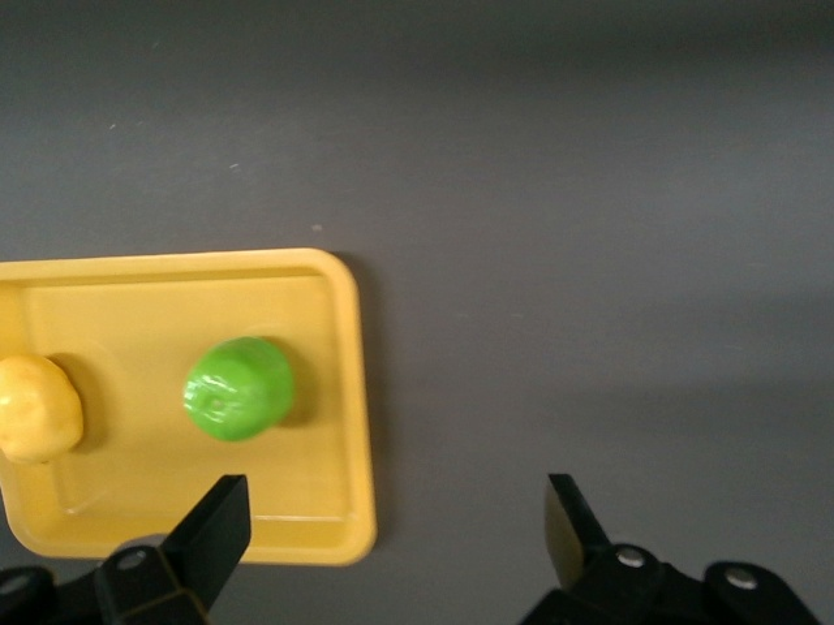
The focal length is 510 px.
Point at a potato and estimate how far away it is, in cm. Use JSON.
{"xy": [38, 409], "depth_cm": 38.8}
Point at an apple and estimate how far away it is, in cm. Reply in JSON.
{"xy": [237, 387], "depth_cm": 35.0}
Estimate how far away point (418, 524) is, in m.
0.43
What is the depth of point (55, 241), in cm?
41.8
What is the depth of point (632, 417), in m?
0.40
